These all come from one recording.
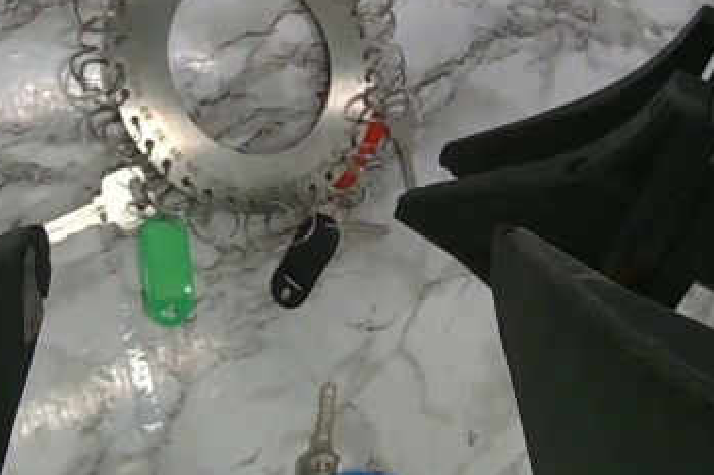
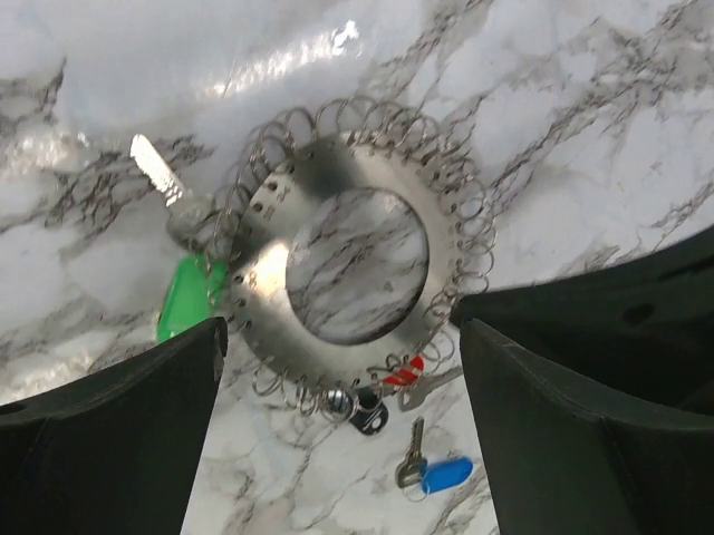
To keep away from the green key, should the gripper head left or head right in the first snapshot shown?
Right.
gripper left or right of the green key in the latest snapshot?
Right.
